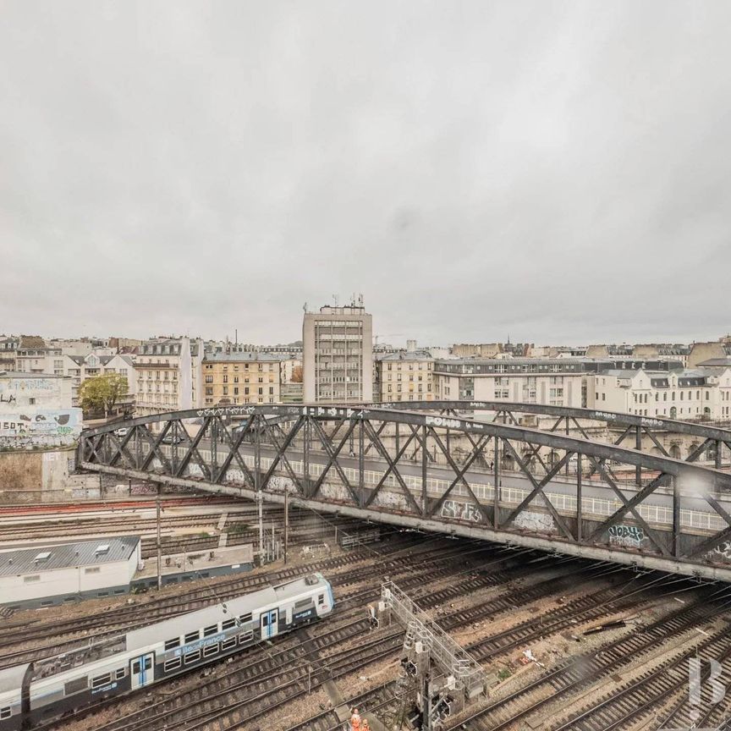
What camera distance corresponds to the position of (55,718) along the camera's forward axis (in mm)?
14641

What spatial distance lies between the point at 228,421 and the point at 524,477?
23.3m

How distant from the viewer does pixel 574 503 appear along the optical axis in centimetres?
2358

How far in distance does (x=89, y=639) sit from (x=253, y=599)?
7.38 m

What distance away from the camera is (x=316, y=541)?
29.7m

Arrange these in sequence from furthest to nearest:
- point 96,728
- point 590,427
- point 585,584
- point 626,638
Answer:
point 590,427 > point 585,584 > point 626,638 > point 96,728

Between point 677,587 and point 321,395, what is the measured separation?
5467 cm

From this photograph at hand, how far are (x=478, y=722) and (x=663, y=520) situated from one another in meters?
14.4

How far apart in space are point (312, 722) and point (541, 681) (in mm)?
9066

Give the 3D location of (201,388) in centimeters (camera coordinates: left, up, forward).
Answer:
(2905, -413, 7194)

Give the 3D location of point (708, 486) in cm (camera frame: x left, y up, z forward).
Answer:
(-1375, -483, 1625)

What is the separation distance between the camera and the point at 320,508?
89.6 ft

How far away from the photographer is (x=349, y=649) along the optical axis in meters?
18.0

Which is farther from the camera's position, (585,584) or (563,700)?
(585,584)

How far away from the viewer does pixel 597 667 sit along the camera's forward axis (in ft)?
56.1

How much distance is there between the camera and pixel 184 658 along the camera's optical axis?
16.1 metres

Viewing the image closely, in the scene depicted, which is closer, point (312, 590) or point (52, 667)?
point (52, 667)

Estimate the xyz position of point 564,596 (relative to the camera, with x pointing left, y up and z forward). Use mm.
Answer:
(-11083, -12871, 22547)

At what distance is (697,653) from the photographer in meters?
18.0

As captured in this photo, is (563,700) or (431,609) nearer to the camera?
(563,700)

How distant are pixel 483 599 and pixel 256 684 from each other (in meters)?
12.3

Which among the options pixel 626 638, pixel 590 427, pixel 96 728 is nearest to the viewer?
pixel 96 728

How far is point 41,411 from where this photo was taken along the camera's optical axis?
154ft
